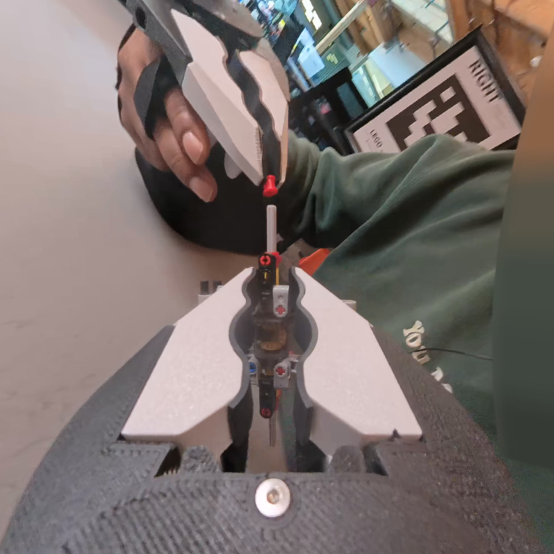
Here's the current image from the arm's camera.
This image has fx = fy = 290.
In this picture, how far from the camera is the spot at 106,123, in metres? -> 0.275 m
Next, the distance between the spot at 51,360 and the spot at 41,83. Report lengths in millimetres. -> 226 mm
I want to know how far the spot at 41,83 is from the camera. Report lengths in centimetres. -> 23.8 cm
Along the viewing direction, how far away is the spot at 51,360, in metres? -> 0.141 m
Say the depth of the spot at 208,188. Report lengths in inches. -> 7.1 in
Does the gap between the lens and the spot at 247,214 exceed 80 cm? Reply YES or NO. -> NO
